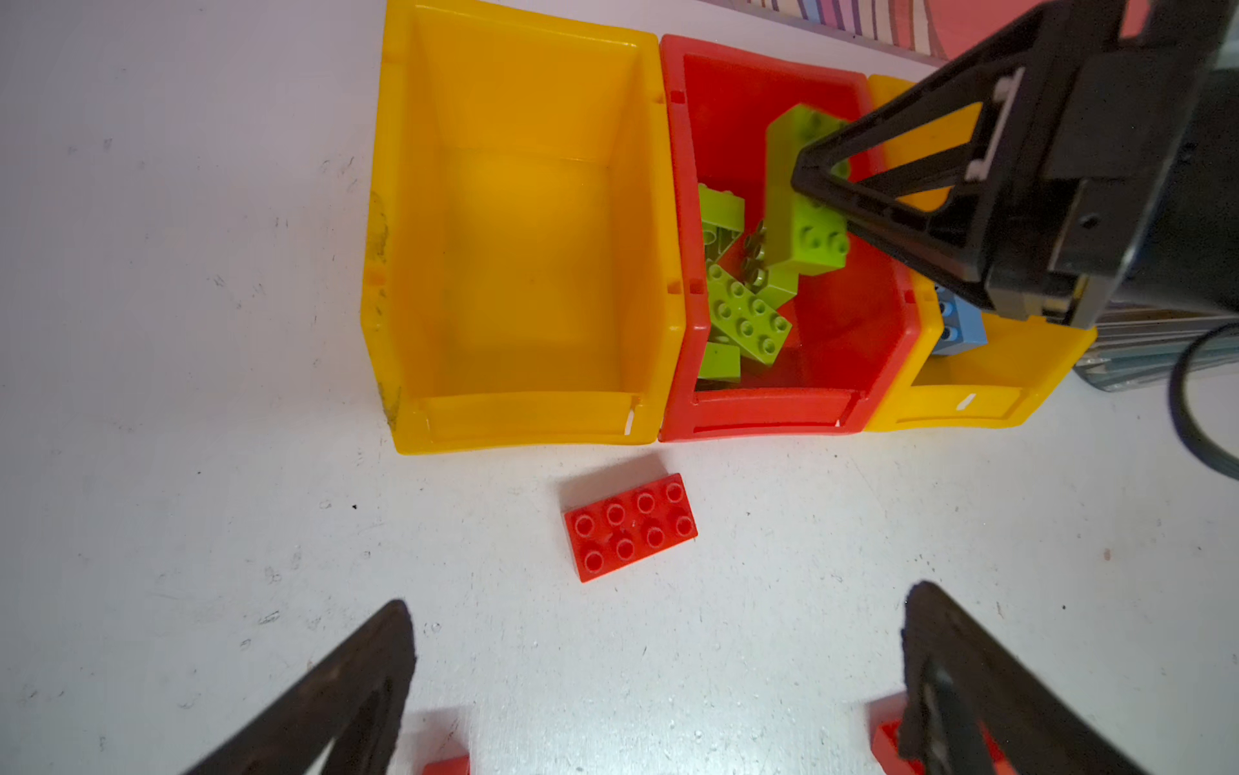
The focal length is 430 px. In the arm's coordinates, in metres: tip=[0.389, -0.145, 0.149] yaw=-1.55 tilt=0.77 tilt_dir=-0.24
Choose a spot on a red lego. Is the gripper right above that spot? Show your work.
Red lego: at (639, 523)
Where the gripper would land: (552, 563)
Offset right in the picture: about 0.041 m
Offset up in the picture: about 0.018 m
Picture right, in the arm's axes = (cos(yaw), sin(yaw)) = (cos(-1.55), sin(-1.55)) = (0.021, -1.000)
Picture up, in the arm's axes = (-sin(yaw), cos(yaw)) = (1.000, 0.021)
Move = offset right * picture right + offset up * picture up = 0.041 * (0.021, -1.000) + 0.018 * (1.000, 0.021) = (0.019, -0.041) m
New position = tip + move = (0.389, -0.145) + (0.019, -0.041) = (0.408, -0.186) m
Length of the move = sqrt(0.019^2 + (-0.041)^2) = 0.045 m
Lined up (within 0.02 m)? 0.045 >= 0.02, so no
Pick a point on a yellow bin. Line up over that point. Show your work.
Yellow bin: at (523, 289)
Where the gripper would land: (552, 563)
Offset right in the picture: about -0.022 m
Offset up in the picture: about 0.137 m
Picture right, in the arm's axes = (cos(yaw), sin(yaw)) = (cos(-1.55), sin(-1.55)) = (0.021, -1.000)
Picture up, in the arm's axes = (-sin(yaw), cos(yaw)) = (1.000, 0.021)
Move = offset right * picture right + offset up * picture up = -0.022 * (0.021, -1.000) + 0.137 * (1.000, 0.021) = (0.137, 0.025) m
New position = tip + move = (0.389, -0.145) + (0.137, 0.025) = (0.526, -0.120) m
Length of the move = sqrt(0.137^2 + 0.025^2) = 0.139 m
Lined up to begin with (within 0.02 m)? 0.139 >= 0.02, so no
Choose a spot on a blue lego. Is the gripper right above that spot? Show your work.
Blue lego: at (970, 324)
Where the gripper would land: (552, 563)
Offset right in the picture: about 0.256 m
Offset up in the picture: about 0.129 m
Picture right, in the arm's axes = (cos(yaw), sin(yaw)) = (cos(-1.55), sin(-1.55)) = (0.021, -1.000)
Picture up, in the arm's axes = (-sin(yaw), cos(yaw)) = (1.000, 0.021)
Move = offset right * picture right + offset up * picture up = 0.256 * (0.021, -1.000) + 0.129 * (1.000, 0.021) = (0.134, -0.253) m
New position = tip + move = (0.389, -0.145) + (0.134, -0.253) = (0.523, -0.398) m
Length of the move = sqrt(0.134^2 + (-0.253)^2) = 0.286 m
Lined up (within 0.02 m)? 0.286 >= 0.02, so no
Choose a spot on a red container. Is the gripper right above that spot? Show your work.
Red container: at (733, 90)
Where the gripper would land: (552, 563)
Offset right in the picture: about 0.081 m
Offset up in the picture: about 0.225 m
Picture right, in the arm's axes = (cos(yaw), sin(yaw)) = (cos(-1.55), sin(-1.55)) = (0.021, -1.000)
Picture up, in the arm's axes = (-sin(yaw), cos(yaw)) = (1.000, 0.021)
Move = offset right * picture right + offset up * picture up = 0.081 * (0.021, -1.000) + 0.225 * (1.000, 0.021) = (0.227, -0.076) m
New position = tip + move = (0.389, -0.145) + (0.227, -0.076) = (0.616, -0.221) m
Length of the move = sqrt(0.227^2 + (-0.076)^2) = 0.239 m
Lined up (within 0.02 m)? 0.239 >= 0.02, so no
